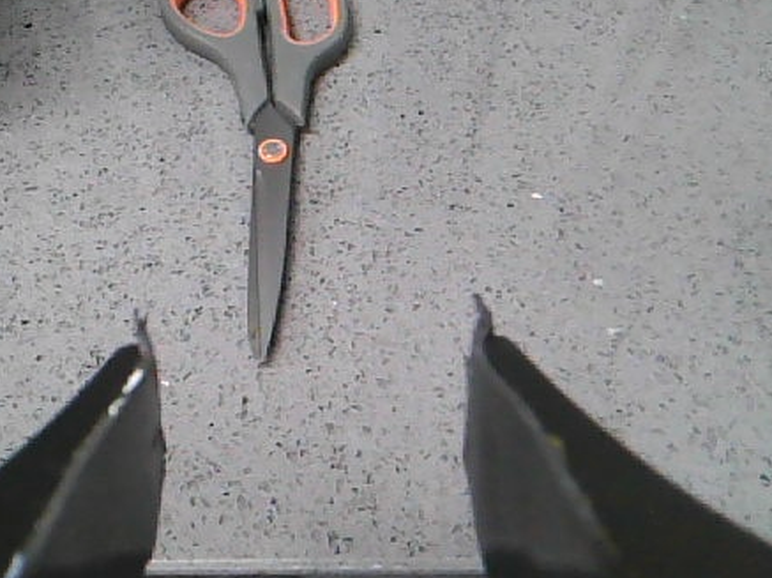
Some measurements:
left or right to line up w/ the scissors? Left
